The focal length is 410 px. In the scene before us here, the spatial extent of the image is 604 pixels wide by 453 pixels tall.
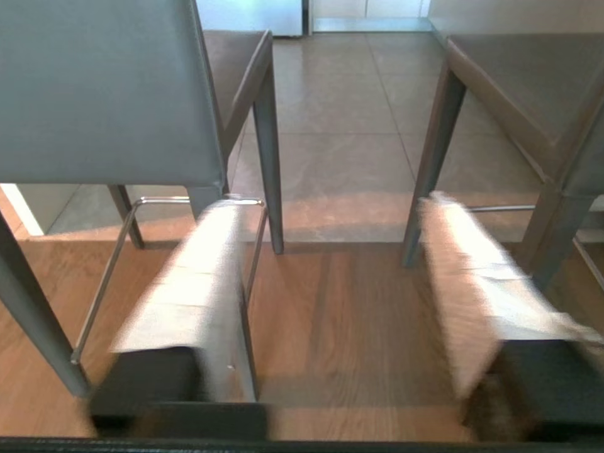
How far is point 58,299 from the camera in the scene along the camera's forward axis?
100.3cm

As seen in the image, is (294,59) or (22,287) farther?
(294,59)

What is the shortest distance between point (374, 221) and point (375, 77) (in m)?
1.034

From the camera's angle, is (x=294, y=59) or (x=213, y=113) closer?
(x=213, y=113)

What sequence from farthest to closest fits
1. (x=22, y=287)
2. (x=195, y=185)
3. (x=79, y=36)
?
(x=22, y=287) > (x=195, y=185) > (x=79, y=36)

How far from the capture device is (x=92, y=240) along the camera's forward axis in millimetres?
1162

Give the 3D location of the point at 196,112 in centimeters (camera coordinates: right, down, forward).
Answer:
(-10.1, -11.0, 39.3)

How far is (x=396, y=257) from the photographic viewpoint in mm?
1116

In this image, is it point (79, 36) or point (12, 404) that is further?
point (12, 404)

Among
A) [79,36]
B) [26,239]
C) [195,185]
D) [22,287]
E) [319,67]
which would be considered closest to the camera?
[79,36]

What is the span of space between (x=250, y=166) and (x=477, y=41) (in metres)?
0.901

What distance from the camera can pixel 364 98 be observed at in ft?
5.973

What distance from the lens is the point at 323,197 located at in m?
1.316

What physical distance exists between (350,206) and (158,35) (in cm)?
97.8

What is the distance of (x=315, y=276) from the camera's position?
107.0 centimetres

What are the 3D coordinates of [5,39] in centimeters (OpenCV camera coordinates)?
(-25.8, -16.3, 35.0)

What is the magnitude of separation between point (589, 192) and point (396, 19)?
91.93 inches

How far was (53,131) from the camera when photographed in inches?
16.19

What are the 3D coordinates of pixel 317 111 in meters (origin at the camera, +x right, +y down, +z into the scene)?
(0.067, -0.491, 1.740)

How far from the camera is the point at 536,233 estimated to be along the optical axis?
0.505m

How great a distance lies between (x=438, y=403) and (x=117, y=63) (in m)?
0.810

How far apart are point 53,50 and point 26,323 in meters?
0.485

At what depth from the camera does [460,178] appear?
1.391 meters
